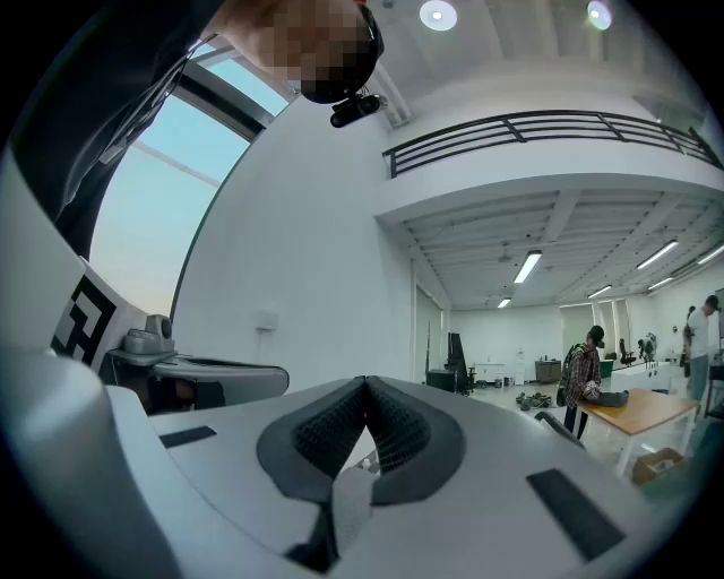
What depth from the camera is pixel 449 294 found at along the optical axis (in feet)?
15.109

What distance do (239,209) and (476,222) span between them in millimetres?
2301

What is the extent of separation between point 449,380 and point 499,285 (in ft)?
9.660

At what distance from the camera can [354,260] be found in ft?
4.237

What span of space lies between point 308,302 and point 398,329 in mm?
1247

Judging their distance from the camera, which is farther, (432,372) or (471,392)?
(471,392)

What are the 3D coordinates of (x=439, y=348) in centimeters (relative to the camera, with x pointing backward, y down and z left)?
(-485.0, 167.2, -225.6)

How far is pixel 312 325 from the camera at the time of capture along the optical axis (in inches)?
35.76

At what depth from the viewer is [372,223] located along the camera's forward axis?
62.92 inches

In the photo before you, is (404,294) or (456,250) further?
(456,250)

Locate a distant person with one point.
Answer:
(580, 380)

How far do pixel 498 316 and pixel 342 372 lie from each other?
5855 millimetres

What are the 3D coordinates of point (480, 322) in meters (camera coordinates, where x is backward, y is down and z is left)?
(-5.023, 0.954, -3.809)

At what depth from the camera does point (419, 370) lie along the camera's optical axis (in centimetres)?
319.5

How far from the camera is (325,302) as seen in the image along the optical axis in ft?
3.298

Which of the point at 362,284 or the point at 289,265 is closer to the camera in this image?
the point at 289,265

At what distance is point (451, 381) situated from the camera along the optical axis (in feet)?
6.614

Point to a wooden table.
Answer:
(640,408)

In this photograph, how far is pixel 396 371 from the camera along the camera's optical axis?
1.753 m
